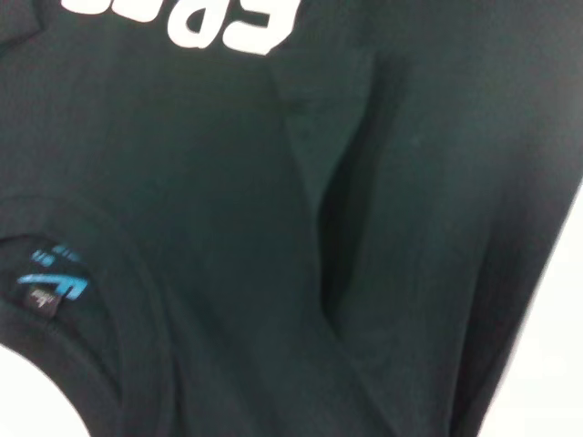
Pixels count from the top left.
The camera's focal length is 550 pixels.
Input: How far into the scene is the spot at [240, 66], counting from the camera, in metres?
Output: 0.286 m.
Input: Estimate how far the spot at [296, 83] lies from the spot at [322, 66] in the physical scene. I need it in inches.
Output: 0.6 in.
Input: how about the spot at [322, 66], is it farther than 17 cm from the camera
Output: Yes.
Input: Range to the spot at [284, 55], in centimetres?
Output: 28.0 cm.
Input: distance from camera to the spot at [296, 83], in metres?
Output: 0.278 m.
